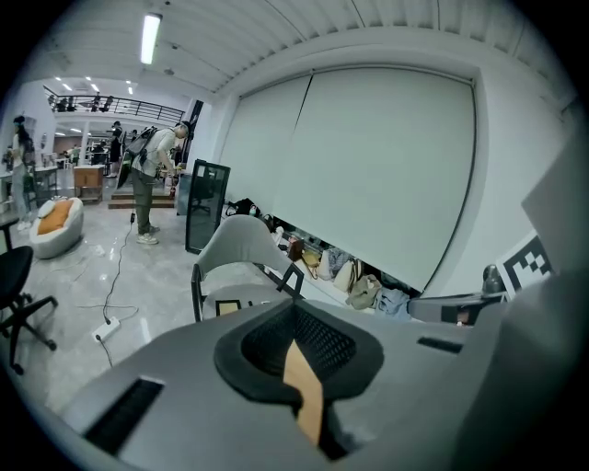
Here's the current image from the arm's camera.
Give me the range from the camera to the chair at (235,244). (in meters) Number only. 0.732
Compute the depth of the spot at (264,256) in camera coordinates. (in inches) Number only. 32.3
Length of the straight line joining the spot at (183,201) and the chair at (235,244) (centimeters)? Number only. 245.7
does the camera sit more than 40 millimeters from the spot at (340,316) yes
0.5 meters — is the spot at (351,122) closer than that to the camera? no
